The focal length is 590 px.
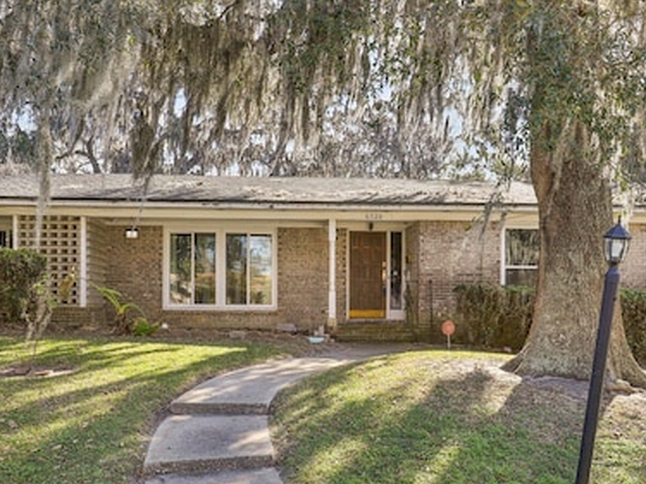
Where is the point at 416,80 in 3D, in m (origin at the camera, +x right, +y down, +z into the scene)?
(0.95, -1.66, 6.09)

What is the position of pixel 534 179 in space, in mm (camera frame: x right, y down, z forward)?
(2393, -696, 6731)

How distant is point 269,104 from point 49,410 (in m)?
5.56

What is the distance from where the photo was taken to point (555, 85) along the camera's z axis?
15.9ft

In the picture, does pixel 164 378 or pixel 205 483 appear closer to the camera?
pixel 205 483

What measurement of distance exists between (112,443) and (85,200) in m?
7.80

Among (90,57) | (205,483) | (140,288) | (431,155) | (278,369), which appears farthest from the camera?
(431,155)

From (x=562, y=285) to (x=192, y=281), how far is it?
8558 millimetres

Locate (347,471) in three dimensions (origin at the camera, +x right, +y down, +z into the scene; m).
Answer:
(0.17, 1.61, 4.09)

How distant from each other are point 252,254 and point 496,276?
17.2 ft

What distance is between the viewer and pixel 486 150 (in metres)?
6.53

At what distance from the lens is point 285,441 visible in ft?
15.5

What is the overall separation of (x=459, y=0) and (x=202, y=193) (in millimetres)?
7697

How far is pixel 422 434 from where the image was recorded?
462 cm

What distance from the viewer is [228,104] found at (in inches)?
341

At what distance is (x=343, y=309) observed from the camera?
1319 centimetres

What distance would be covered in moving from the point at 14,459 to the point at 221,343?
19.8ft

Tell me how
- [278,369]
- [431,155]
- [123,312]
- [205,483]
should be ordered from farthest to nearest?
[431,155], [123,312], [278,369], [205,483]

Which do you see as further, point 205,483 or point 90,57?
point 90,57

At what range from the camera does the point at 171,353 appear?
8.37 metres

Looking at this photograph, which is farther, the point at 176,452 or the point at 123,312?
the point at 123,312

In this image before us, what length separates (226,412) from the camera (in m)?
5.52

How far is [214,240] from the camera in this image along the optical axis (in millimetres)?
12962
